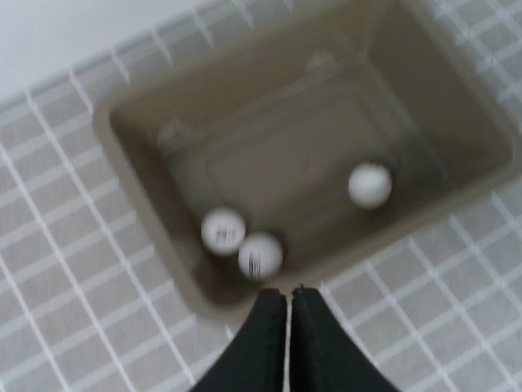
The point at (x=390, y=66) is 2.8 centimetres above the tabletop.
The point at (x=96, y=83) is 0.0 centimetres above the tabletop.
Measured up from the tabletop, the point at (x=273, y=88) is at 2.3 centimetres.
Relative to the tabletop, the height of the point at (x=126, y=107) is 9.5 centimetres.
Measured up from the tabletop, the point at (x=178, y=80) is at 9.8 centimetres.
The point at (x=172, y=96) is 8.2 centimetres above the tabletop.
